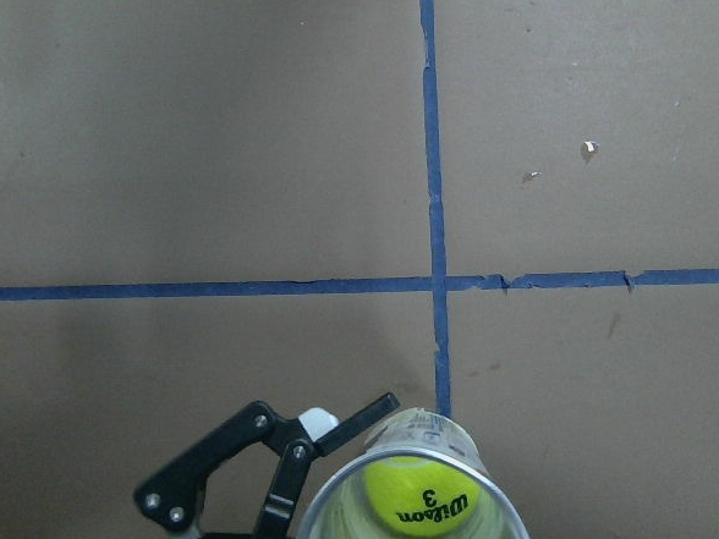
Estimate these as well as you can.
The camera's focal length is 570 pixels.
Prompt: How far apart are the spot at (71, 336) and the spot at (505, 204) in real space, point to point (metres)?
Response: Just about 0.330 metres.

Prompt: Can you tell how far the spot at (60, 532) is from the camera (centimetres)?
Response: Maybe 40.0 centimetres.

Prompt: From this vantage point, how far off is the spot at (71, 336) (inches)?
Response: Close to 16.5 inches.

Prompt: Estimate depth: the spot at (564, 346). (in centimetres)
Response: Estimated at 37.8 centimetres.

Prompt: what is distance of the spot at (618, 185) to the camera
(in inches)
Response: The camera is 15.3 inches from the spot at (618, 185).

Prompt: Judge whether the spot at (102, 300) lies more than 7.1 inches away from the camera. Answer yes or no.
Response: yes

